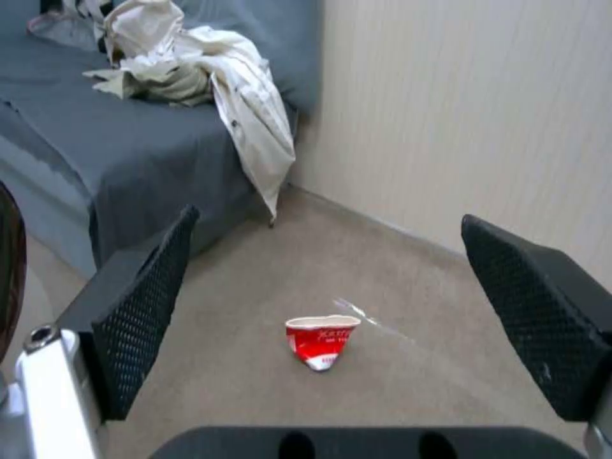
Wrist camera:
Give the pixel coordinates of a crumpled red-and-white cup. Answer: <321, 339>
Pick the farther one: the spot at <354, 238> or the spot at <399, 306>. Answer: spot at <354, 238>
